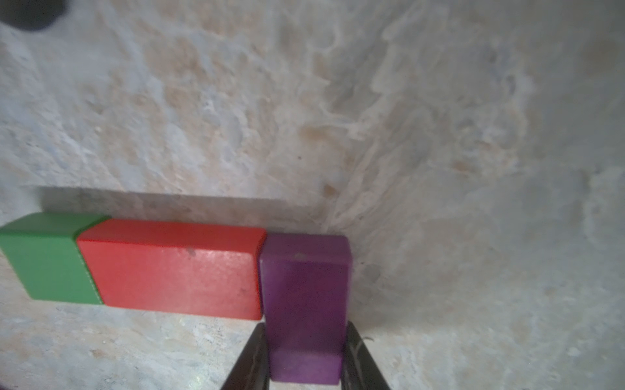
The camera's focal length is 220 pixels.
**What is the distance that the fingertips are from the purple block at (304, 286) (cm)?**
The purple block at (304, 286) is 4 cm away.

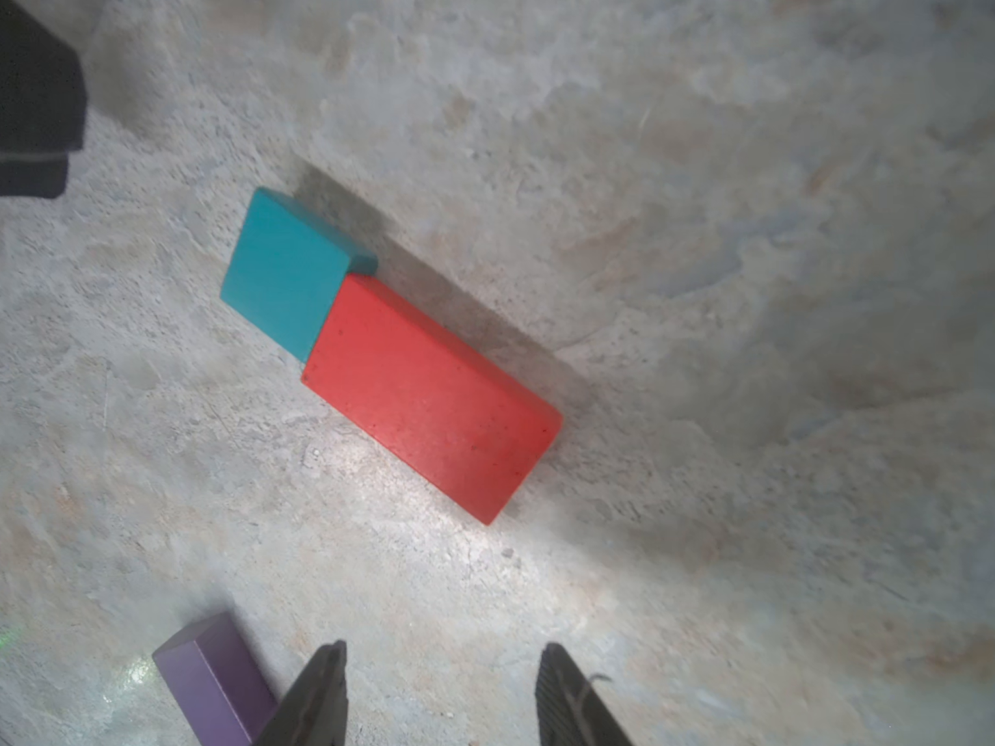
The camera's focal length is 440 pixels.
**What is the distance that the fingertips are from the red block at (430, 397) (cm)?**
The red block at (430, 397) is 5 cm away.

